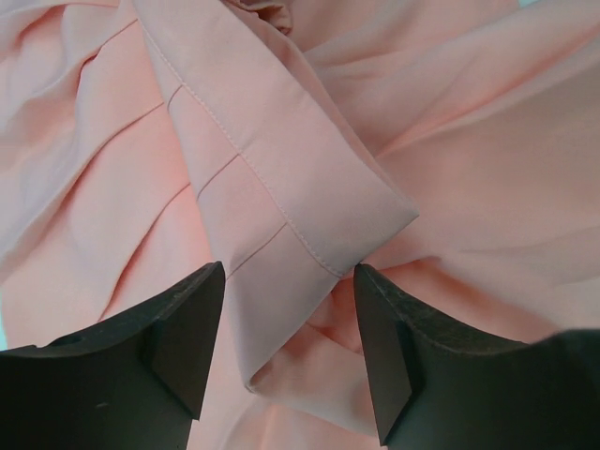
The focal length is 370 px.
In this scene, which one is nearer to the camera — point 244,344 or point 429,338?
point 429,338

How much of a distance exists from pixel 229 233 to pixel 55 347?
0.092 meters

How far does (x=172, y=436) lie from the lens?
92mm

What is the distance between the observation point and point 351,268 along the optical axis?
14.7 centimetres

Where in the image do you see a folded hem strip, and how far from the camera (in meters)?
[281,216], 0.147 meters

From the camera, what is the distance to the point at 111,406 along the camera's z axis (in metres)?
0.064

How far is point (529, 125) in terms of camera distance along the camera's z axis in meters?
0.179

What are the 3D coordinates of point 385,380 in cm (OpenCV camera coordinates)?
(2.2, 3.9, 9.6)

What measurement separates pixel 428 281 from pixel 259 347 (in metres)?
0.095

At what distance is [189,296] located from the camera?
0.106 meters

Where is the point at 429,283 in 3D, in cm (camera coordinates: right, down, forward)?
(6.7, 2.8, 19.1)

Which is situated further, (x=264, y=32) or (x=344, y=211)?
(x=264, y=32)

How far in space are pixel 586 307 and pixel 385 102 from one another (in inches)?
5.40

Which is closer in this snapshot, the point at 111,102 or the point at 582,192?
the point at 582,192

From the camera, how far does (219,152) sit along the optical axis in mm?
161

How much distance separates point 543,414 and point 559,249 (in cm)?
16.9

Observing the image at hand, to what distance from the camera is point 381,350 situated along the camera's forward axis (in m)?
0.100

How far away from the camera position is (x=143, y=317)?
0.090 meters
